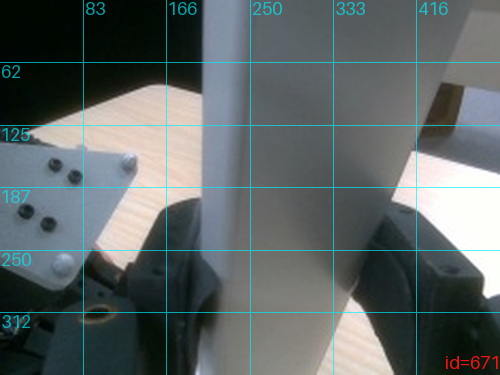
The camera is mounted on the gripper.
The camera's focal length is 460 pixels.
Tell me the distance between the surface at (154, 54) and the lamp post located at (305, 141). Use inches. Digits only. 51.9
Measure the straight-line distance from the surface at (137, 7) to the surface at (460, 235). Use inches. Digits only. 42.6
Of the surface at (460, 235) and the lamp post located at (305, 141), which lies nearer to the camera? lamp post located at (305, 141)
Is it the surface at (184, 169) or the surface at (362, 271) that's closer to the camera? surface at (362, 271)
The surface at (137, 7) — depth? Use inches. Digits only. 47.5
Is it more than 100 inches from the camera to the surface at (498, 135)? No.
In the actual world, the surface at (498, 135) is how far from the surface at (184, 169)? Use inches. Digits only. 71.5
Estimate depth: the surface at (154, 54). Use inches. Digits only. 51.3
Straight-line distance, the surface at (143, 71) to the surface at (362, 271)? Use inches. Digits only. 50.1
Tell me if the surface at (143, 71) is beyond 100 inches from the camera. No.
